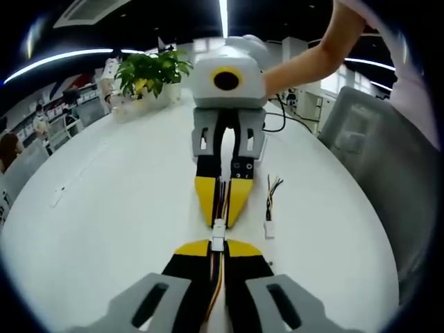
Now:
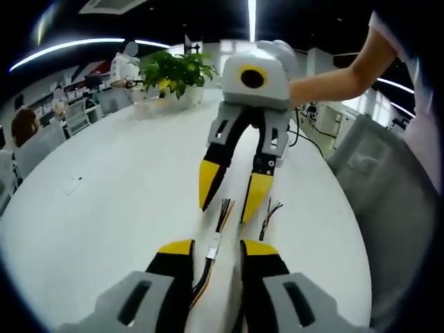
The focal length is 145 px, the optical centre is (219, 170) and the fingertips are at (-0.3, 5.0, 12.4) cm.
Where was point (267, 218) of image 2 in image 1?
[270, 196]
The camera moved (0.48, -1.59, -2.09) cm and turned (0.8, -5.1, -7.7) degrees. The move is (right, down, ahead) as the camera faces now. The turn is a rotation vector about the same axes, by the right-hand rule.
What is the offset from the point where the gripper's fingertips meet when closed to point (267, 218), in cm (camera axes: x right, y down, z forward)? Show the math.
Same point in image 1: (270, 196)
Lens distortion: too large to triangulate
Depth by eye: about 18.3 cm
Right of the camera: about 6.5 cm
Down from the camera: about 6.5 cm
Offset = (right, down, depth) - fingertips = (6.5, 6.5, 18.3) - (-0.3, 5.0, 12.4) = (6.8, 1.5, 5.9) cm
Between the fingers? no
